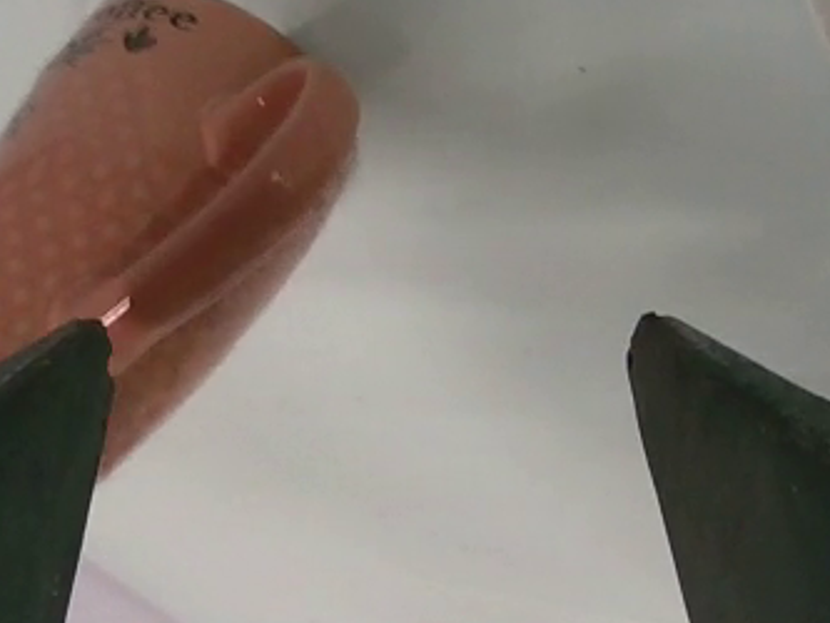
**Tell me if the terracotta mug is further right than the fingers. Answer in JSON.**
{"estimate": false}

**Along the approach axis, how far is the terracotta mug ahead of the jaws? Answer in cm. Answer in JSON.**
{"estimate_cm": 3.2}

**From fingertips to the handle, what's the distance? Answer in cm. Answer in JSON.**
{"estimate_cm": 3.8}

